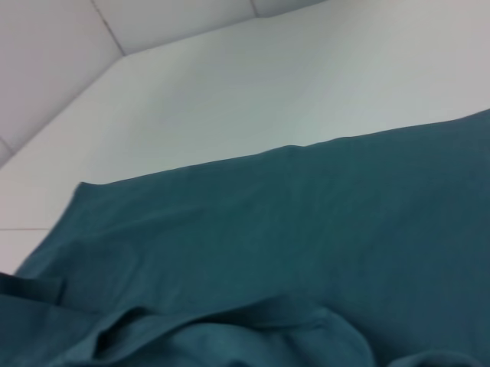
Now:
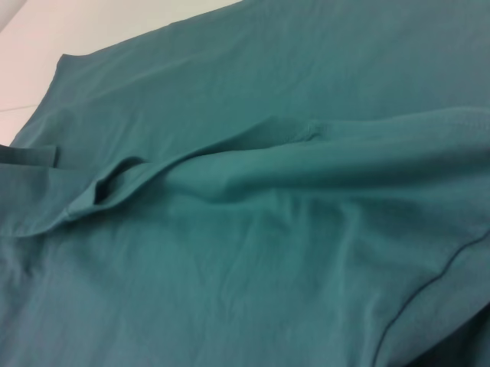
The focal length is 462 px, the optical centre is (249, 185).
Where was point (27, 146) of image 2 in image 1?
[34, 276]
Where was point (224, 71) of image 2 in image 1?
[236, 222]
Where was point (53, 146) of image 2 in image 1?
[59, 279]
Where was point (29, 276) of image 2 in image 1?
out of view
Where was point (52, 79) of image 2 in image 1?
[67, 206]
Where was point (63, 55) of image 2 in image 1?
[82, 183]
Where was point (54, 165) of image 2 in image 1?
[57, 302]
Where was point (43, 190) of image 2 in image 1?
[42, 329]
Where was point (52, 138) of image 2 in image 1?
[59, 270]
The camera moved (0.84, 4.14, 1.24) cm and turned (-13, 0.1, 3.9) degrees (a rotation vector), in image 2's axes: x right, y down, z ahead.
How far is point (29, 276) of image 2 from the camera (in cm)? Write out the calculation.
Same point in image 1: out of view, so can't triangulate
Estimated depth ≈ 37.9 cm
